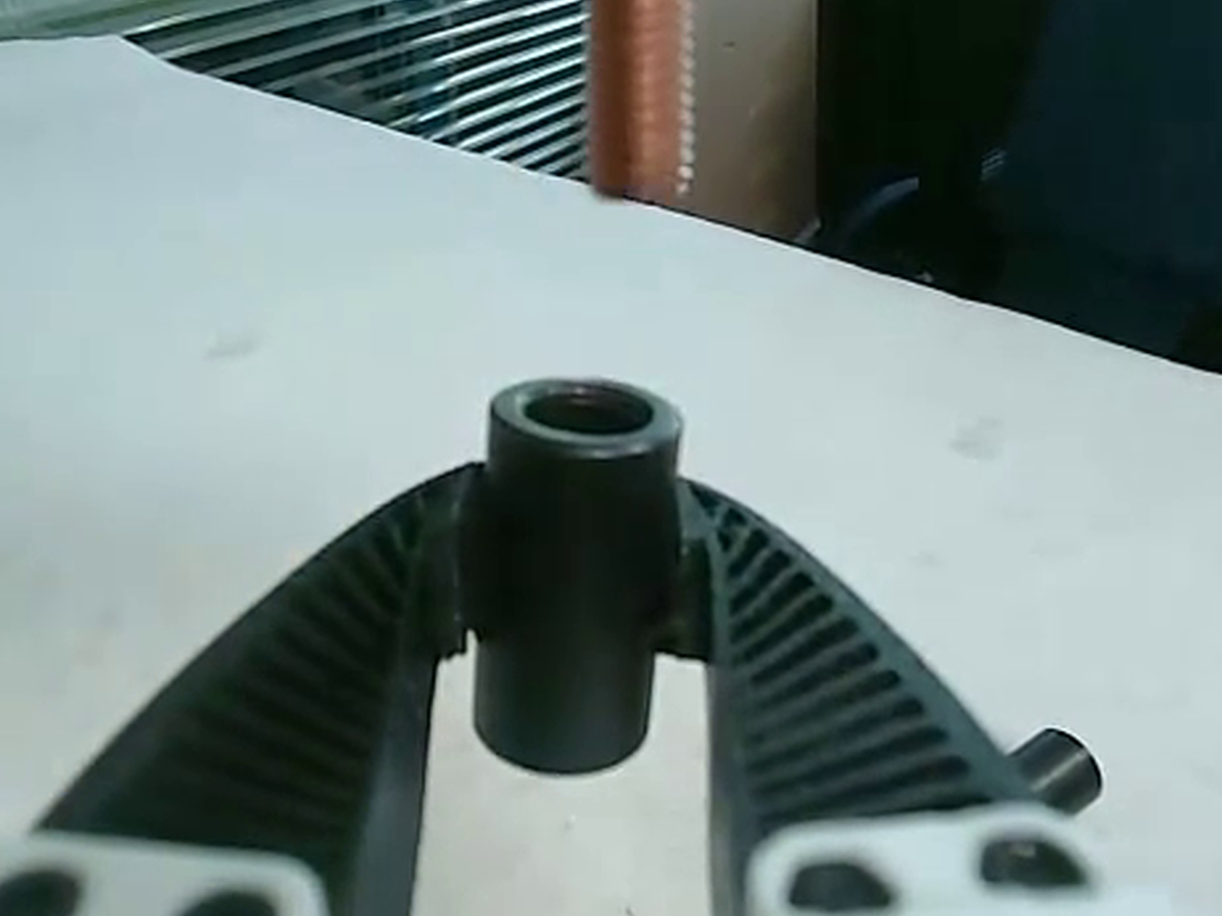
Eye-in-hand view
**For my lab report, what is the width of the black sleeve? Spell it out.**
Twenty-five millimetres

**The black sleeve — how long is it? Spell it out.**
Forty-four millimetres

